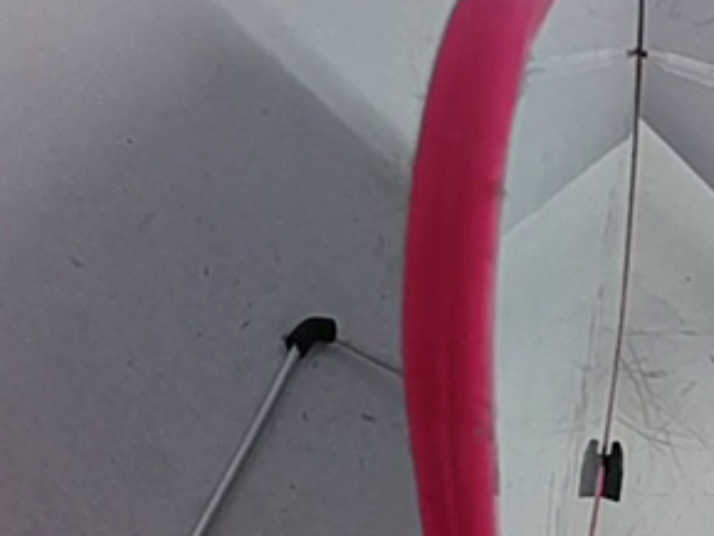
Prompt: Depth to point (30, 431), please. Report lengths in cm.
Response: 28.5 cm

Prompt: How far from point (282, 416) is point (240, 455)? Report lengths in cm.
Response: 2.9 cm

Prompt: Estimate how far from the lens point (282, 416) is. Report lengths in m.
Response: 0.344 m

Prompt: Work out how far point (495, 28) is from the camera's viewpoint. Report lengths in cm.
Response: 6.1 cm

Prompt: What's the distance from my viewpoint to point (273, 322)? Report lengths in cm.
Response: 37.3 cm

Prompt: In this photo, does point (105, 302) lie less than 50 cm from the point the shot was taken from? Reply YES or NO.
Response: YES

